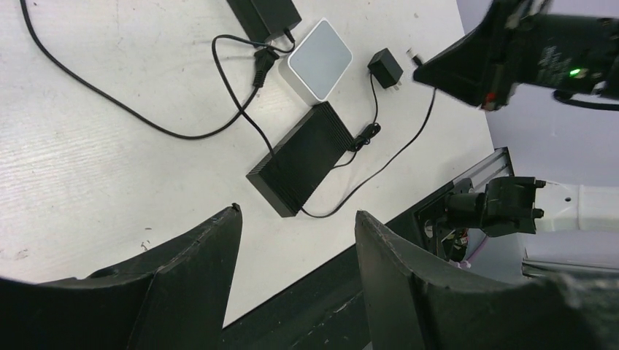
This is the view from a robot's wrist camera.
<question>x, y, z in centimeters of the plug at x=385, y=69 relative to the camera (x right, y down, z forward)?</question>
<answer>11.8, -16.5, 47.6</answer>
